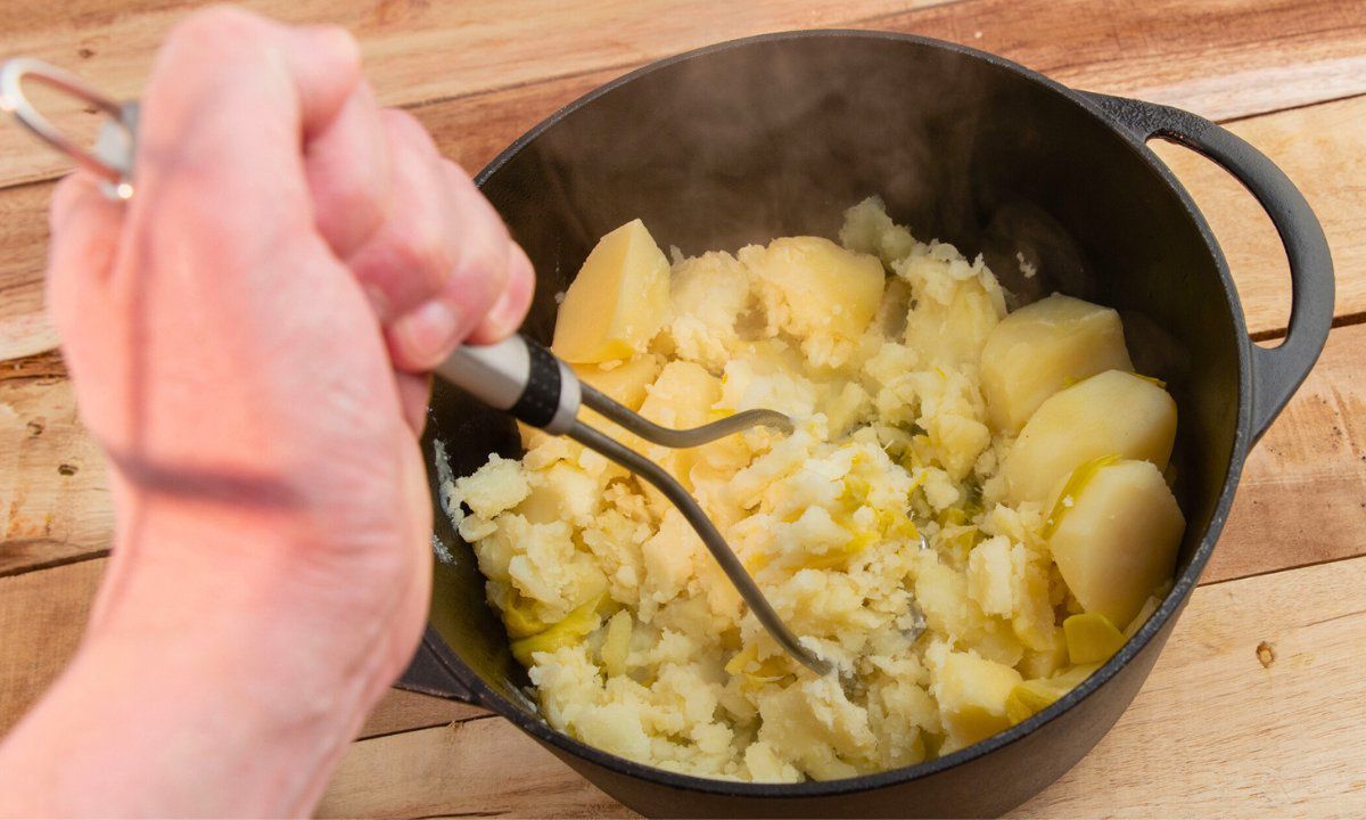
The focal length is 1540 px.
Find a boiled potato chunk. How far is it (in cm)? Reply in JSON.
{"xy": [1092, 431], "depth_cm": 48.9}
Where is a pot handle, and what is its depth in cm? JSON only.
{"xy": [1289, 226], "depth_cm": 45.8}
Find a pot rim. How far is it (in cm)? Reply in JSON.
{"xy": [1071, 696], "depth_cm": 39.7}
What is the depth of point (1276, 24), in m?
0.602
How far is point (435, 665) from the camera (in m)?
0.422
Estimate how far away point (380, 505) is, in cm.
33.9
